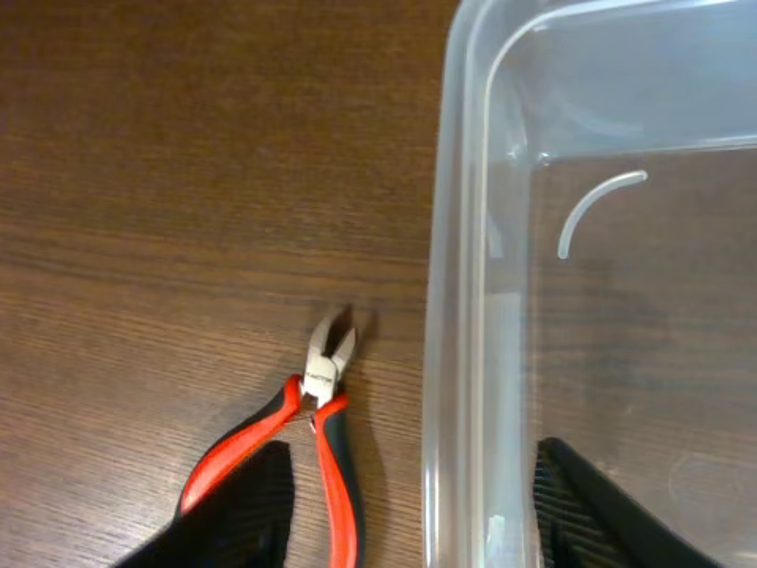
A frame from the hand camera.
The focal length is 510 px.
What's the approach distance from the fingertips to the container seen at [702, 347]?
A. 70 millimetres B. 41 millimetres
A. 70 millimetres
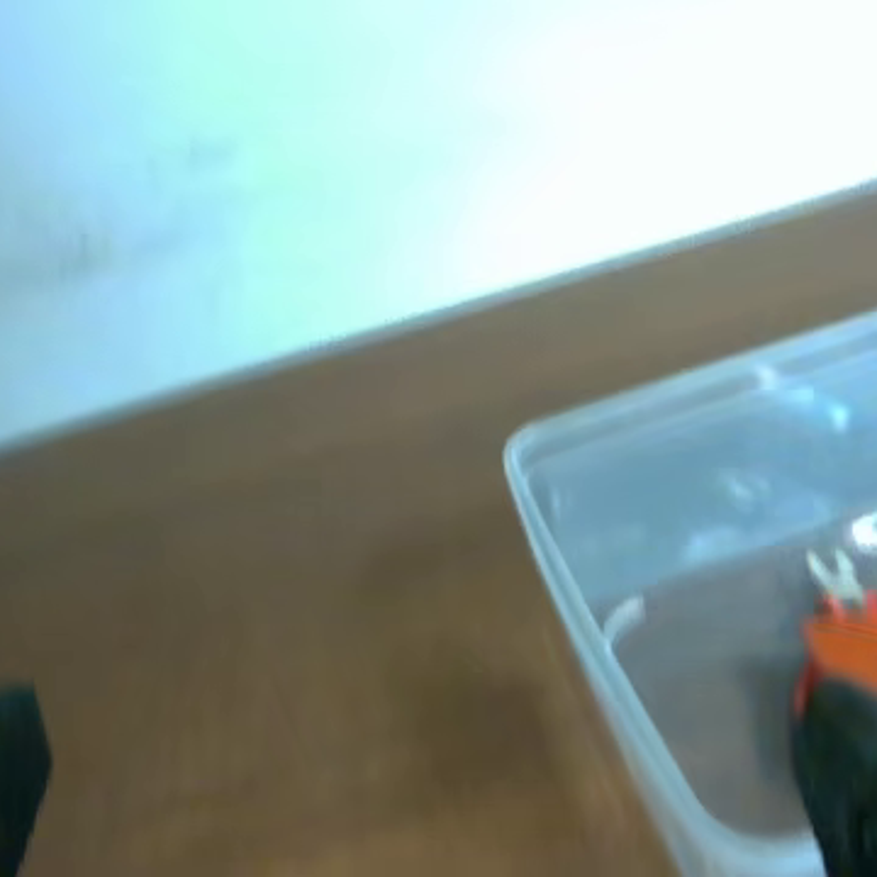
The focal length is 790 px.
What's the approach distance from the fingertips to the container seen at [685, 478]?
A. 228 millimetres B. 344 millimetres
A. 228 millimetres
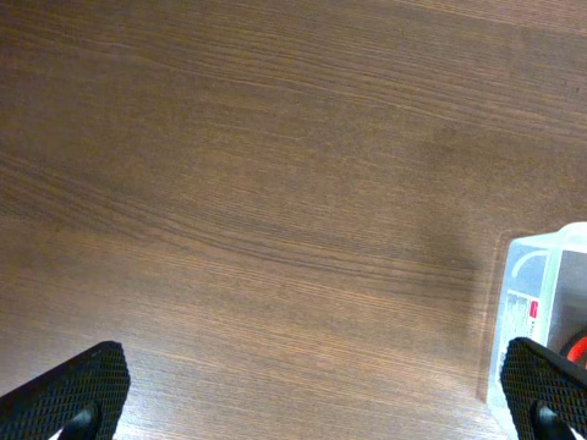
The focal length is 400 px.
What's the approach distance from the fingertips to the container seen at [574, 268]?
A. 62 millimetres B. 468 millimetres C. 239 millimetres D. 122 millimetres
C. 239 millimetres
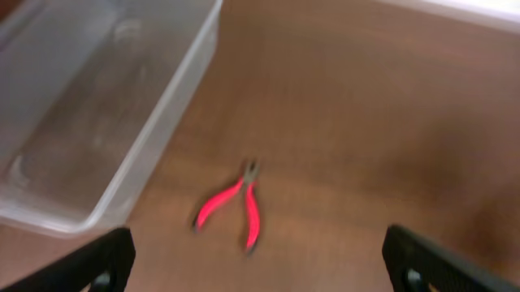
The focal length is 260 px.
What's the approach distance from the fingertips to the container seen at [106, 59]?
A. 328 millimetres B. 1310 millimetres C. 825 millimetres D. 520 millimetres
A. 328 millimetres
